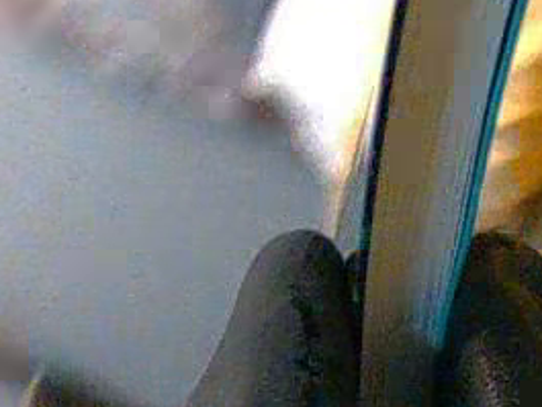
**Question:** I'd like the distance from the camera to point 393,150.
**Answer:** ~64 mm

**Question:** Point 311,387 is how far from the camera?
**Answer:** ~66 mm

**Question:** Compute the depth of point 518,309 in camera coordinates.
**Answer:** ~71 mm

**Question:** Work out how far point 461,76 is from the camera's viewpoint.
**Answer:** ~63 mm

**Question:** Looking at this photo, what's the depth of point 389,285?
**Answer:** ~70 mm

